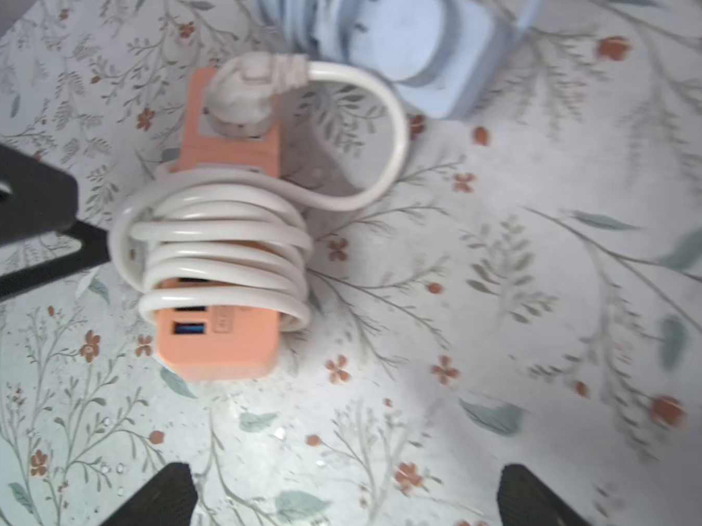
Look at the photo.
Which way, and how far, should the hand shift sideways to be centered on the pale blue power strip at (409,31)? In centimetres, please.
Right by 2.7 centimeters

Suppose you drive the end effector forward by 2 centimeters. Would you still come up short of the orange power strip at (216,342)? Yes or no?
Yes

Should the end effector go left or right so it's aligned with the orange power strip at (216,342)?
Left

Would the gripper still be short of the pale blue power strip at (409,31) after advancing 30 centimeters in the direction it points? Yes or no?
No

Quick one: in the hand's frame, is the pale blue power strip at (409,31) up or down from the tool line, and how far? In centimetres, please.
Up by 11.4 centimeters

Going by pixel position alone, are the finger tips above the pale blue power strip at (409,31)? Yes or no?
No

